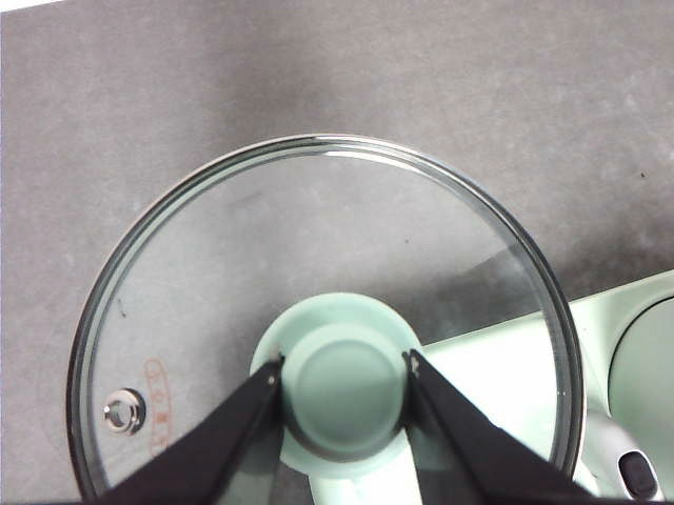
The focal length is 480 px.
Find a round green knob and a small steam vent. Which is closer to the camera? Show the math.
Round green knob: pixel (343, 383), depth: about 10.5 cm
Small steam vent: pixel (123, 409), depth: about 14.8 cm
Depths: 10.5 < 14.8
Closer to the camera: round green knob
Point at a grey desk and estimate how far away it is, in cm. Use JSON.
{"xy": [316, 75], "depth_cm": 42.8}
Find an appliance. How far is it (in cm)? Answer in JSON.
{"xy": [496, 363], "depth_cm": 29.9}
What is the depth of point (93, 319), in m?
0.14
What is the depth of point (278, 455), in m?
0.11
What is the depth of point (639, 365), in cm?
30.9
